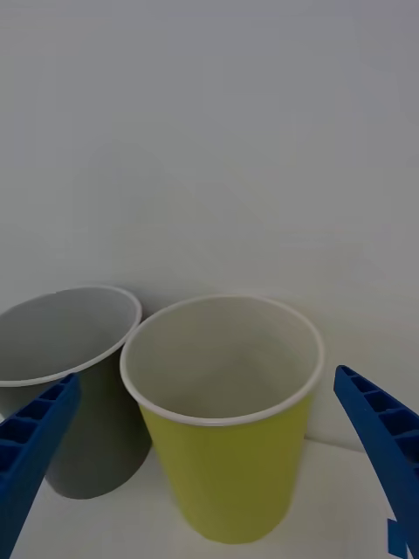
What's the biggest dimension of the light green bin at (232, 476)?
27.5cm.
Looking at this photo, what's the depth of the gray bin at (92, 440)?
39.8cm.
